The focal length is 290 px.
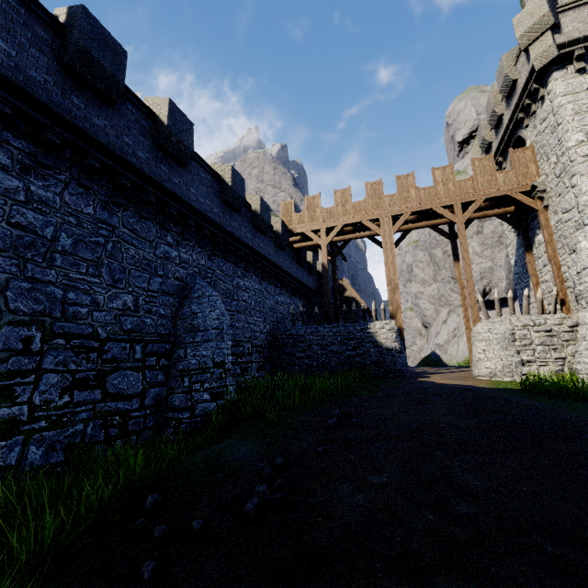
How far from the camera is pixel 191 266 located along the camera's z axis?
39.5ft

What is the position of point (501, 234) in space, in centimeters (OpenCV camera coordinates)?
(2764, -791, 3922)

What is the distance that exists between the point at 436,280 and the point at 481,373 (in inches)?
1569

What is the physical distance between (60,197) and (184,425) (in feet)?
24.5

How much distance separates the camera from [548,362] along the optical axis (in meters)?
13.5

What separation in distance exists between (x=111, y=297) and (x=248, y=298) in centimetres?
820

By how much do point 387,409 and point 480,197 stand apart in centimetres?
1384

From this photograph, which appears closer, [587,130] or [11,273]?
[11,273]

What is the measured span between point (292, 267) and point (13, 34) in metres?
17.2

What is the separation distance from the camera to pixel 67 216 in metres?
7.64

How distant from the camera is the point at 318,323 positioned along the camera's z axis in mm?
18031

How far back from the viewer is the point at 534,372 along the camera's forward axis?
41.5 ft

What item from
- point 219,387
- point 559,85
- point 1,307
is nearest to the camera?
point 1,307

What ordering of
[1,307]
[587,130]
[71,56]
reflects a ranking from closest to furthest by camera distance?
[1,307], [71,56], [587,130]

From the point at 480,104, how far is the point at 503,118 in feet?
187

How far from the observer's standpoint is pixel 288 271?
21.3 m

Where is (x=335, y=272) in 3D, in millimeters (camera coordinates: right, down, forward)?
(3064, -1582, 21547)

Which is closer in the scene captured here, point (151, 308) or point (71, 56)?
point (71, 56)

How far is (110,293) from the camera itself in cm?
855

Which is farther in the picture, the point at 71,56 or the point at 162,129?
the point at 162,129

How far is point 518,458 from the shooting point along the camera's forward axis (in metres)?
5.61

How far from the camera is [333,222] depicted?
19.4 metres

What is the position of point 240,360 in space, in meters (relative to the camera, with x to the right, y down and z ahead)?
(-2.71, 3.35, 14.80)
